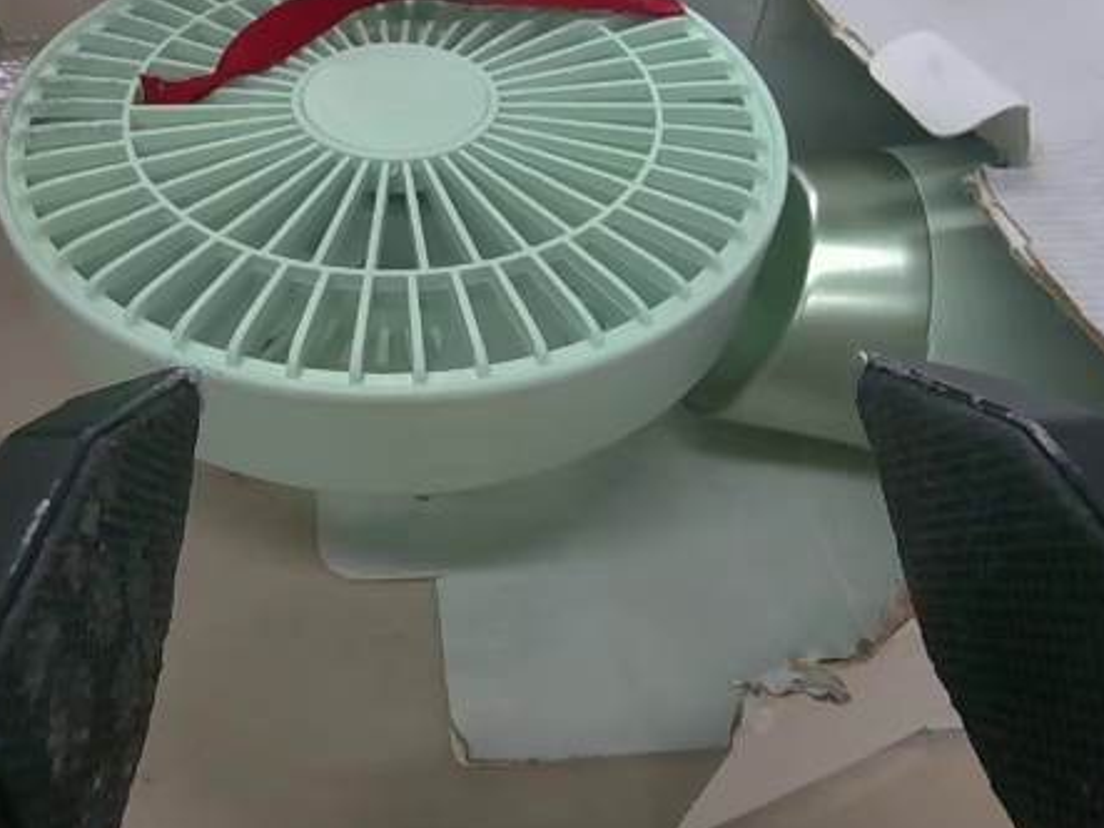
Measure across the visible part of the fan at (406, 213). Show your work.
Physical size: about 12.3 cm
Opposite edges: (1, 213), (778, 213)
Size in pixels = 778 - 1 = 777 px
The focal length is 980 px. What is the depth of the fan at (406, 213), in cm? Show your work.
Depth = focal length * physical size / size in pixels = 980 * 12.3 / 777 = 15.5 cm
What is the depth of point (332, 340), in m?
0.14
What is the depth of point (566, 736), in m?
0.17
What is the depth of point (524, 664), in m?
0.17
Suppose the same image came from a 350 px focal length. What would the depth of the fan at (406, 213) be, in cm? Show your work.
Depth = focal length * physical size / size in pixels = 350 * 12.3 / 777 = 5.5 cm
